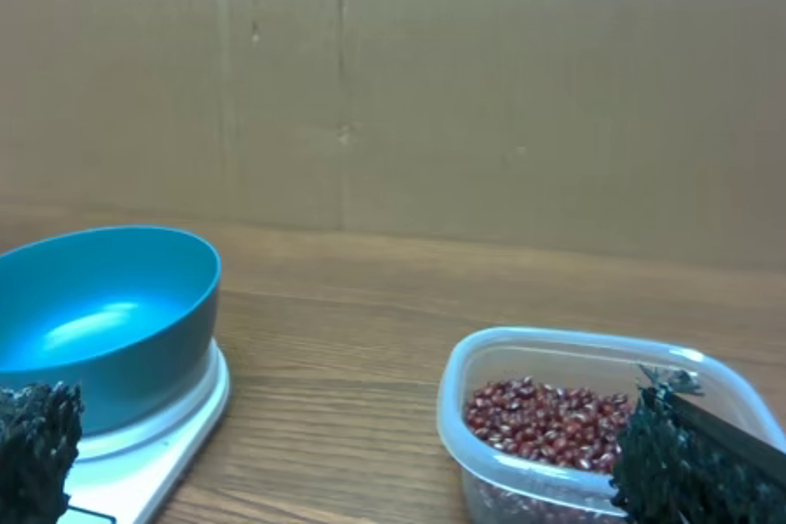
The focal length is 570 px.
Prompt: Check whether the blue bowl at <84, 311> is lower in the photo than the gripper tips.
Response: No

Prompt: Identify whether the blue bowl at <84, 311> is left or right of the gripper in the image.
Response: Left

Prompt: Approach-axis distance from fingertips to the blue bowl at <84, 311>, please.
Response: Around 27.0 centimetres

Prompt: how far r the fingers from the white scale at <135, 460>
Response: Around 27.8 centimetres

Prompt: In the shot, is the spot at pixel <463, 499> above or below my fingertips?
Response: Below

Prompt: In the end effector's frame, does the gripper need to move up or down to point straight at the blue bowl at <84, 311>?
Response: Down

